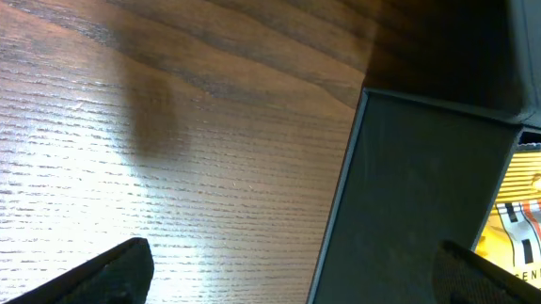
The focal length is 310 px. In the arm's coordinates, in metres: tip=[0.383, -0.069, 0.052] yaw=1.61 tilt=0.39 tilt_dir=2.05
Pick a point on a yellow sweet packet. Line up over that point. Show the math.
Yellow sweet packet: at (534, 232)
Going straight down, the gripper lands at: (243, 179)
Gap right in the image ≈ 0.108 m
Gap up in the image ≈ -0.010 m
Image right, in the arm's axes = (cos(yaw), sin(yaw)) = (cos(1.61), sin(1.61)) = (-0.039, 0.999)
Image up, in the arm's axes = (-sin(yaw), cos(yaw)) = (-0.999, -0.039)
Move = gap right × image right + gap up × image up = 0.108 × (-0.039, 0.999) + (-0.010) × (-0.999, -0.039) = (0.006, 0.108) m
New position = tip + move = (0.383, -0.069) + (0.006, 0.108) = (0.389, 0.039) m
Length of the move = √(0.006² + 0.108²) = 0.108 m
Already lined up (within 0.02 m)? 0.108 ≥ 0.02, so no
